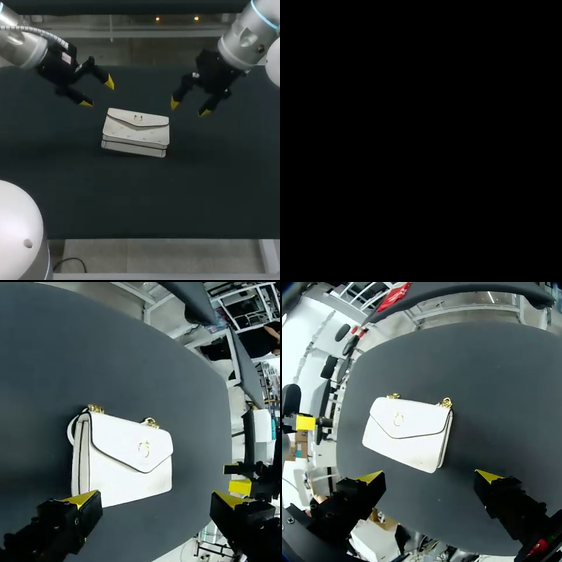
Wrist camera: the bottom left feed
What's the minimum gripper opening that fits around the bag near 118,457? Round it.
5 inches
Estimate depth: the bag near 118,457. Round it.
9 inches
